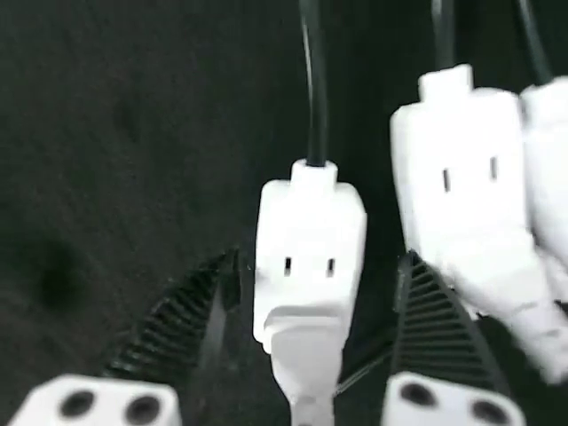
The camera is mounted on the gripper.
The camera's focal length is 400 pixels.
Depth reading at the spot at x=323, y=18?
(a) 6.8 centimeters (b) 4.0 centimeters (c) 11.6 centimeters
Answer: c
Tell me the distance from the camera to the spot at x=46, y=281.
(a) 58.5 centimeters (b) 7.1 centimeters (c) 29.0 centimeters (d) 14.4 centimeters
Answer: d
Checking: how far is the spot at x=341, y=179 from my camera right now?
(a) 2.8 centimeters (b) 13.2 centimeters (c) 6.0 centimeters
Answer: b
